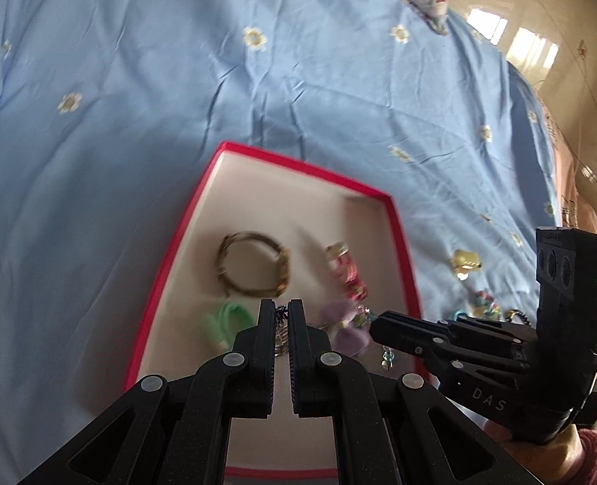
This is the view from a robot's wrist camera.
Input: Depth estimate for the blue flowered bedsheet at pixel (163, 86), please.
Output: About 324 millimeters from the camera.
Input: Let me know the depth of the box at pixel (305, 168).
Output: Its depth is about 292 millimeters.
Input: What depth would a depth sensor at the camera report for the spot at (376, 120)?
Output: Around 454 millimeters.
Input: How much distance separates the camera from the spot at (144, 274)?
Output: Somewhere near 176 millimeters.
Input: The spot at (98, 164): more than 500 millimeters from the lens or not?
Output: Nope
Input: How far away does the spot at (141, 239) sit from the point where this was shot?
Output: 193 millimeters from the camera.
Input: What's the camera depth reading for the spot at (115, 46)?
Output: Approximately 270 millimeters.
